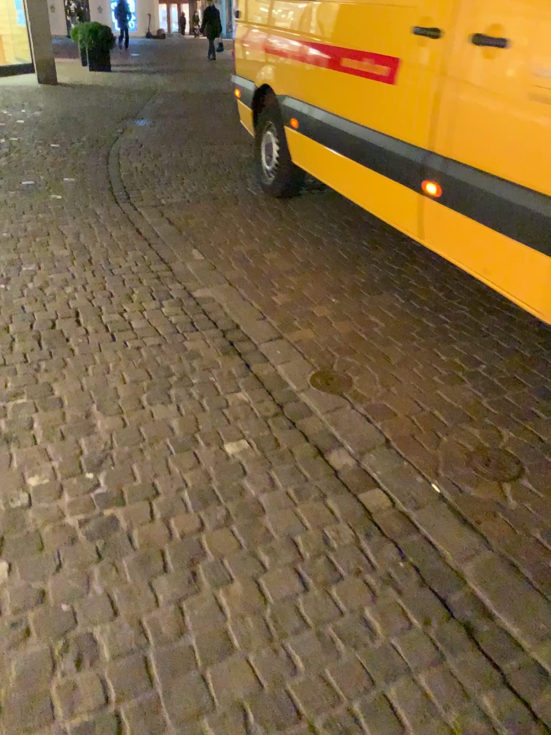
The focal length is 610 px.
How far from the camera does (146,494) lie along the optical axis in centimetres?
188

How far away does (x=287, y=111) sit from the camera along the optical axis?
14.5ft

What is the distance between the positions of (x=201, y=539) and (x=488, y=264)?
1657 millimetres

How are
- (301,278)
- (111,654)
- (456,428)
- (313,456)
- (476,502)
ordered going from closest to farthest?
(111,654) → (476,502) → (313,456) → (456,428) → (301,278)

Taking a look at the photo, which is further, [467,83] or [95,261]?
[95,261]

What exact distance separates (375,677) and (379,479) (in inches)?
28.2

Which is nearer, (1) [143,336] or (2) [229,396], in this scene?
(2) [229,396]

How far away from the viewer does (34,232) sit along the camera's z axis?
4.05 m

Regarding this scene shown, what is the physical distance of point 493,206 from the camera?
2.45m

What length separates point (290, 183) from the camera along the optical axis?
15.9 ft

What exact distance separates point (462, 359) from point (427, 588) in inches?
51.0

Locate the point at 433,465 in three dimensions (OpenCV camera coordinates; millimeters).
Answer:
(540, 358, 2076)

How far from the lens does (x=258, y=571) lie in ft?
5.39

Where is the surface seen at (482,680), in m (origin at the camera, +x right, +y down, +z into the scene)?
(0.47, 0.73, 1.39)

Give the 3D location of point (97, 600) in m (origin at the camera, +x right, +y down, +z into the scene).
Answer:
(-0.44, 0.60, 1.53)

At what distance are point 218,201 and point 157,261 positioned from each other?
4.43 ft

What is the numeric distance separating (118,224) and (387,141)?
2039mm

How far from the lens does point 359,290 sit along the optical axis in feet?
11.1

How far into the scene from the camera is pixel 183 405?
233 cm

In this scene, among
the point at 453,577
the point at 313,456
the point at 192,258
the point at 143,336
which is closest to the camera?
the point at 453,577

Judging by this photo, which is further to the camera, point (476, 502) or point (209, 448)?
point (209, 448)

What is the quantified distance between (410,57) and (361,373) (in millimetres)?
1515

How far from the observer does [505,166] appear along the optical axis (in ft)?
7.67
